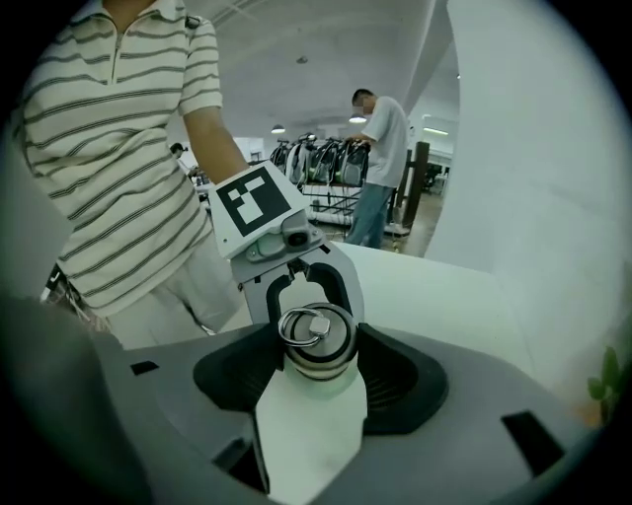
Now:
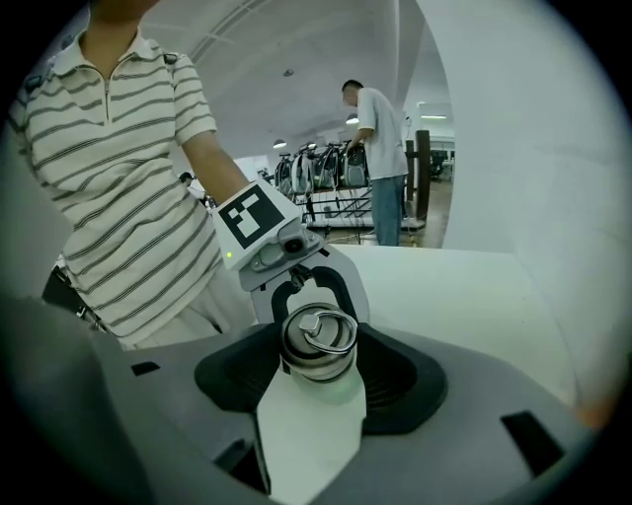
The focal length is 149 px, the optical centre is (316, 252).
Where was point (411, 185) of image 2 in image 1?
[401, 193]
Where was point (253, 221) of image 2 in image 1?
[256, 206]
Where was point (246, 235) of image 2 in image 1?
[246, 221]
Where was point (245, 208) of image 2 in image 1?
[248, 191]
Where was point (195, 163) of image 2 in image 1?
[194, 137]
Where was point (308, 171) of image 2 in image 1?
[304, 161]
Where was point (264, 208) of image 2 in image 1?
[269, 194]
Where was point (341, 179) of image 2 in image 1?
[336, 174]
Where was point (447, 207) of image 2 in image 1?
[435, 220]
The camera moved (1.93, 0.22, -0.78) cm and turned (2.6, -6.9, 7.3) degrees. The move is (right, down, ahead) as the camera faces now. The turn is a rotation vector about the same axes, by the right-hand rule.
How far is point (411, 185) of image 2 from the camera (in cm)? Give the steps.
In image 1: (401, 193)
Lens distortion: too large to triangulate
Estimated depth ≈ 225.6 cm
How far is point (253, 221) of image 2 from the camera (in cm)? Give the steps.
In image 1: (256, 206)
Lens distortion: small
Corrected for the turn = (256, 206) rotated by (-2.6, 6.9, -7.3) degrees = (272, 221)
Parallax in x = 272 - 253 = 19 px
Pixels from centre = 272 - 316 = -44 px
Depth = (focal length × move right - pixels from centre × move ahead) / parallax = (149 × 1.93 - (-44) × (-0.78)) / 19 = (287.57 - 34.32) / 19 = 253.25 / 19 = 13.3 cm
